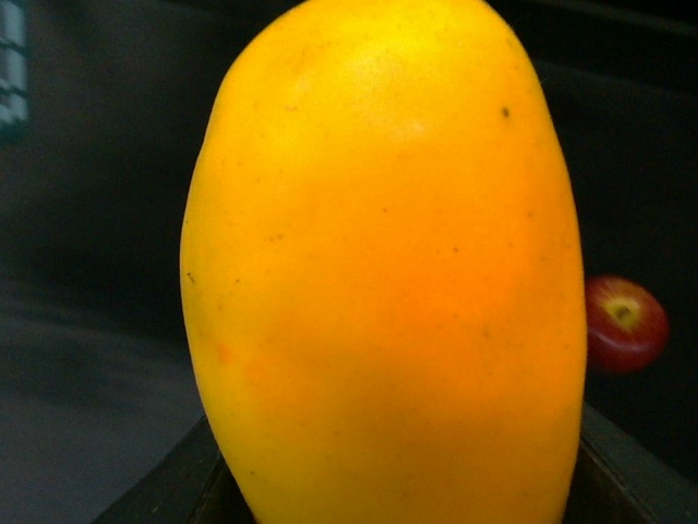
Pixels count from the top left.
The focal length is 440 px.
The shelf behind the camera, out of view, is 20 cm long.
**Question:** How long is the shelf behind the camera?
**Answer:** 20 cm

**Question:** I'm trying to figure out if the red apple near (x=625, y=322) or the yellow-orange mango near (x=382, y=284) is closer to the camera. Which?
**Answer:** yellow-orange mango

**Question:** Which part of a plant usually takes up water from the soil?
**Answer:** The roots

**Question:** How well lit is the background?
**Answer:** It is dark and dim.

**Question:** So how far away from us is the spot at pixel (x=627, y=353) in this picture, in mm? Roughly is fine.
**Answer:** 318

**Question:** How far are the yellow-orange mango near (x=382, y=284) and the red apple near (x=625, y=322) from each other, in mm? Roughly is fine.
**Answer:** 335

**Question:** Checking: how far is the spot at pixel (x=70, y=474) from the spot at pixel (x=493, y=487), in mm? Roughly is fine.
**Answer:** 346

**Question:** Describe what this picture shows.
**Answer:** A large yellow-orange fruit fills the middle of the view, with a red apple partly behind it on a dark surface.

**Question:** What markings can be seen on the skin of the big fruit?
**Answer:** It has a scattering of small dark specks on its smooth skin.

